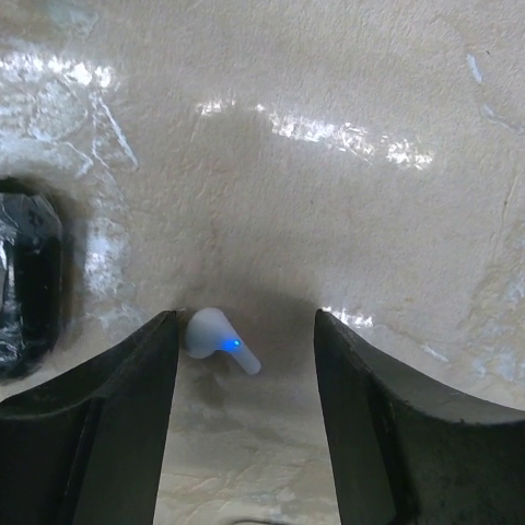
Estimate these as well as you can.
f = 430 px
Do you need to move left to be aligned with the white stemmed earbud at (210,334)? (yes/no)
Yes.
